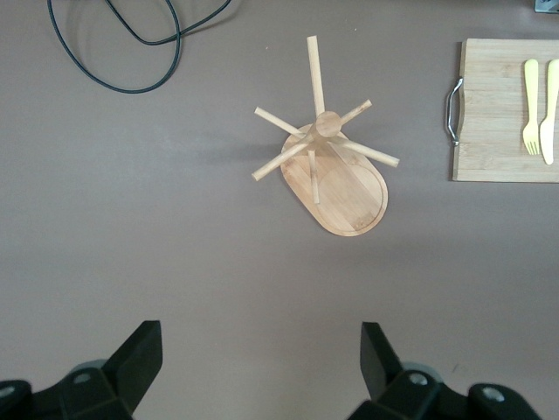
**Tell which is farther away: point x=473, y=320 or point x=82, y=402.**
Point x=473, y=320.

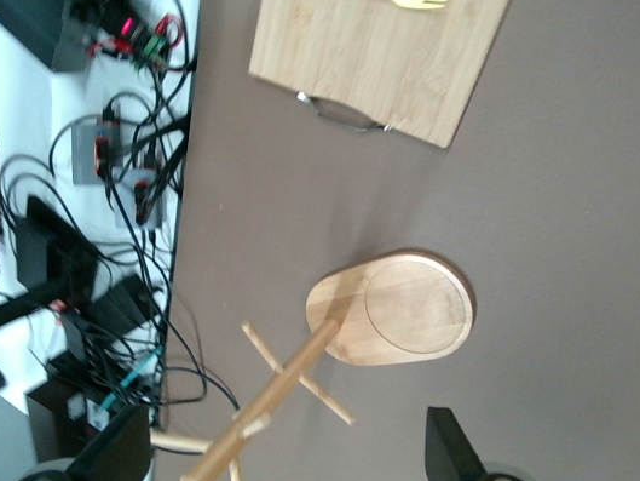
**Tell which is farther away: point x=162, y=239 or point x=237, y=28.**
Point x=162, y=239.

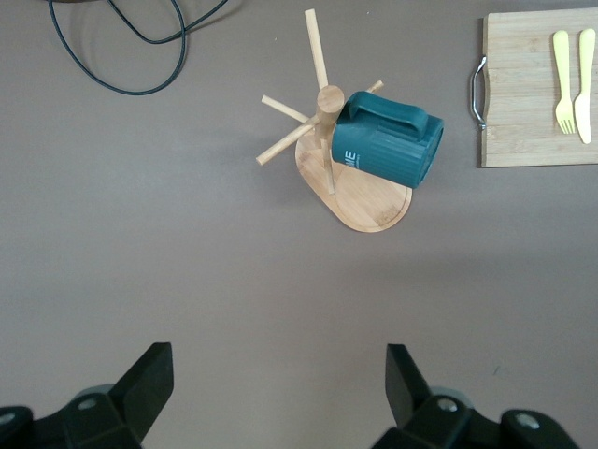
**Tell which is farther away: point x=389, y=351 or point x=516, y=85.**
Point x=516, y=85.

